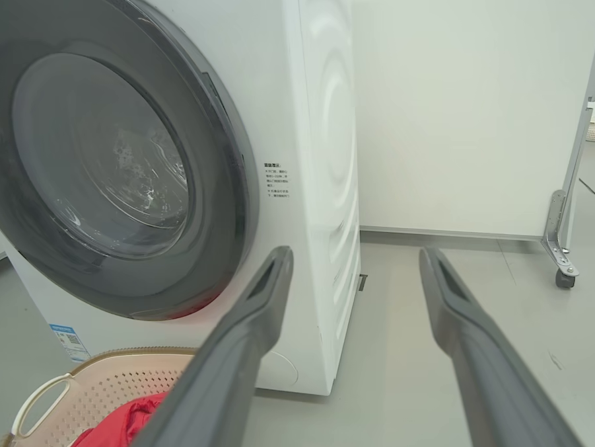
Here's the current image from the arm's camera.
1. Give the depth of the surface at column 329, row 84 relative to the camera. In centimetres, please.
51 cm or so.
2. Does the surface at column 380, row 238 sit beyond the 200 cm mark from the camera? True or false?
false
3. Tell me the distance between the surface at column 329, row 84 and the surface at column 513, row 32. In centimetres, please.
approx 56 cm
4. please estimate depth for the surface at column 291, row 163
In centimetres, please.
Its depth is about 40 cm.
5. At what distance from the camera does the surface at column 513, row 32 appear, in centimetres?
Roughly 73 cm from the viewpoint.
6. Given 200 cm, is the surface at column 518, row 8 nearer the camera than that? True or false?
true
